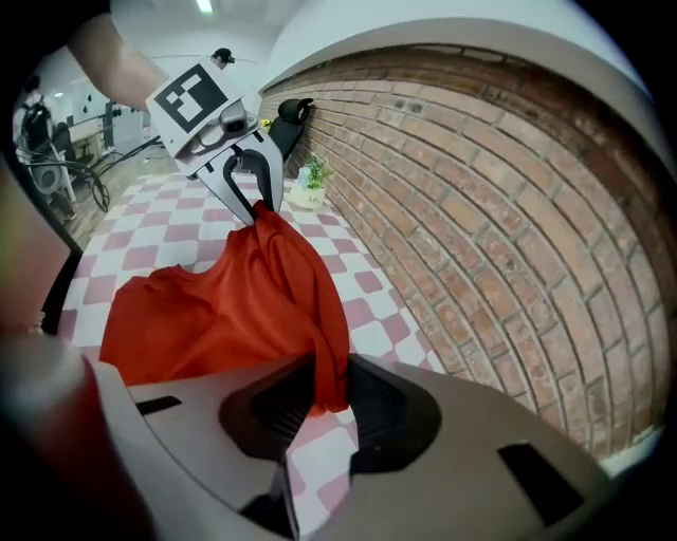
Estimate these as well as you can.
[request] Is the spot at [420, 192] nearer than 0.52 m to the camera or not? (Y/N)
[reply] Y
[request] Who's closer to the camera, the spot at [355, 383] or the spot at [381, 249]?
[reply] spot at [355, 383]
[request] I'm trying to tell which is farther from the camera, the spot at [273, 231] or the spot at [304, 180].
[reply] spot at [304, 180]
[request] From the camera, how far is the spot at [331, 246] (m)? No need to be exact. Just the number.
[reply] 0.46
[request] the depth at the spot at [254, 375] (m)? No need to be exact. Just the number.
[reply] 0.06
